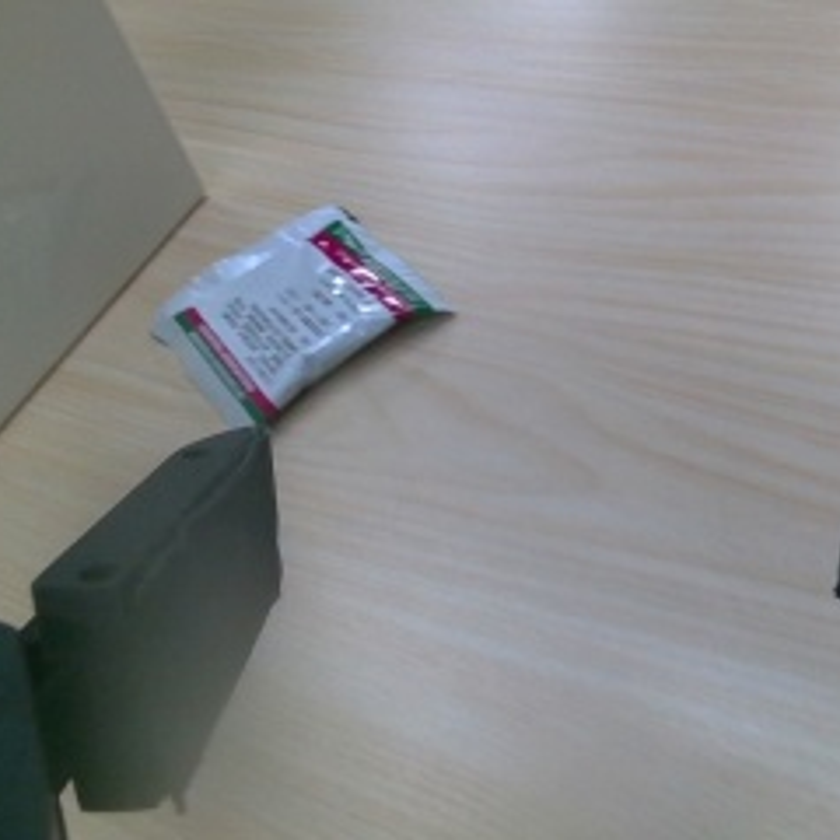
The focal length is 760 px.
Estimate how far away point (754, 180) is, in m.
0.252
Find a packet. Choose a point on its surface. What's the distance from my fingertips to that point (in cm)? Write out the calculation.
Where the fingertips would meet: at (552, 463), depth ≈ 11.2 cm
Packet: at (306, 295), depth ≈ 23.6 cm
Forward = object depth - fingertip depth = 23.6 - 11.2 = 12.4 cm
Right of the fingertips ≈ -6.7 cm
Down from the fingertips ≈ -4.5 cm
Straight-line distance = √(forward² + right² + down²) = √(12.4² + (-6.7)² + (-4.5)²) = 14.8 cm
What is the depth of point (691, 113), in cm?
27.9
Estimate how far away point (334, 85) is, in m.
0.328
